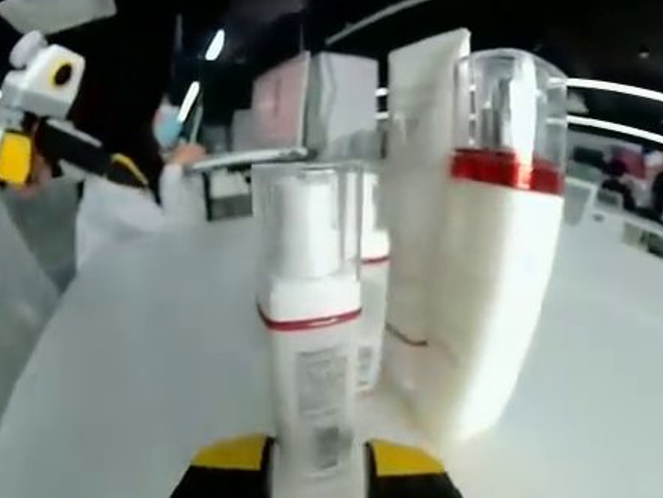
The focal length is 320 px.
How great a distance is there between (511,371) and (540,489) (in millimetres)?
61

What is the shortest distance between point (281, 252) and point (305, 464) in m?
0.078

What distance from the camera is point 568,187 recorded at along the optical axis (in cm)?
133.2

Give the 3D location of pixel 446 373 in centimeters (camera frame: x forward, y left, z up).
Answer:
(11.9, -4.8, -5.0)

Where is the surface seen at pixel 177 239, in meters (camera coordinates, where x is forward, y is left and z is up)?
(0.501, 0.261, 0.023)

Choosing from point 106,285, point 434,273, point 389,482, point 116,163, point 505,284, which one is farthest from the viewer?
point 106,285

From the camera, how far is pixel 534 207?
9.1 centimetres

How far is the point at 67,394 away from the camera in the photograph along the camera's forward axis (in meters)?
0.137

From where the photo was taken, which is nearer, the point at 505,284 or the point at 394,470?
the point at 394,470

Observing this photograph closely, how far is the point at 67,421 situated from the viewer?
0.116 metres

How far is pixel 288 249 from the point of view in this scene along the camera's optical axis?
0.251ft

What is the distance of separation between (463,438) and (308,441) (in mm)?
82

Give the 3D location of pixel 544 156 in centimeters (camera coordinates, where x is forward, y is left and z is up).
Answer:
(9.3, -7.6, 3.6)

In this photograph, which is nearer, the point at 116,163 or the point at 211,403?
the point at 211,403

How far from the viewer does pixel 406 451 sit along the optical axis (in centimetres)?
8.7

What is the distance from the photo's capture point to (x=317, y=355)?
8.2cm

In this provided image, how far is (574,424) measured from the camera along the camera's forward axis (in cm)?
12.1

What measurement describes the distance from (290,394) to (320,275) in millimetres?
37

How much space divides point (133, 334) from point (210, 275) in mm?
128

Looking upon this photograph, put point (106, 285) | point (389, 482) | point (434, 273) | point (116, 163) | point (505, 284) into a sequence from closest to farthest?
point (389, 482) < point (505, 284) < point (434, 273) < point (116, 163) < point (106, 285)

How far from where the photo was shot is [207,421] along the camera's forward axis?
0.449 feet

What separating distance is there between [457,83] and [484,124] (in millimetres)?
25

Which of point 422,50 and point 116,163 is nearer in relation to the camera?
point 422,50
